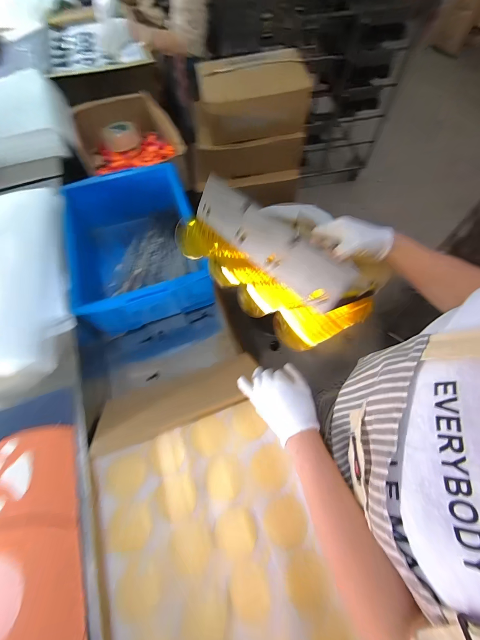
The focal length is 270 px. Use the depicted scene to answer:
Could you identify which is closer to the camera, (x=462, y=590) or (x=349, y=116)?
(x=462, y=590)

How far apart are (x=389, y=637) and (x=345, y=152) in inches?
87.15

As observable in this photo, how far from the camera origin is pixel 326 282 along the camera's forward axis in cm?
30.4

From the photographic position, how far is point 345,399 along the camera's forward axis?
37.6cm

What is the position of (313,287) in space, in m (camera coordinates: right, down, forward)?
(0.087, -0.038, 0.312)

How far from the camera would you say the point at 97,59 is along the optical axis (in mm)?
1061

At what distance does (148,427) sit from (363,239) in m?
0.468

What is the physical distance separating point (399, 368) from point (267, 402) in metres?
0.214

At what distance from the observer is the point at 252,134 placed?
3.316 ft

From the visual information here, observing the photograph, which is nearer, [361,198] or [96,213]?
[96,213]

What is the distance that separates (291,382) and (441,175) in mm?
2484

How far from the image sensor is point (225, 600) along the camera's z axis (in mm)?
369

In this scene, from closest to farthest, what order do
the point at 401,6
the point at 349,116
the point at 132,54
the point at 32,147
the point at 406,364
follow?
1. the point at 406,364
2. the point at 32,147
3. the point at 132,54
4. the point at 401,6
5. the point at 349,116

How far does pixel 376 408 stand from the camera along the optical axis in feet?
0.894

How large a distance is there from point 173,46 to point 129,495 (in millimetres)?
1382

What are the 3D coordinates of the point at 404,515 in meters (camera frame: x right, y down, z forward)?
(0.124, 0.147, 0.200)

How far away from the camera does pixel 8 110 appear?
0.722 metres

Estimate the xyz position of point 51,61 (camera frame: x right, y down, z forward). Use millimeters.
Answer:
(-737, -1011, 1039)

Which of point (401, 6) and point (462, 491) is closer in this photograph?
point (462, 491)

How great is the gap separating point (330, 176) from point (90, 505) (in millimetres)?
2207

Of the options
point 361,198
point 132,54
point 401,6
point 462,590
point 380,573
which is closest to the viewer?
point 462,590

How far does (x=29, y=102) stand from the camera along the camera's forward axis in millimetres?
748

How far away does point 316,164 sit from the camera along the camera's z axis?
1831 mm
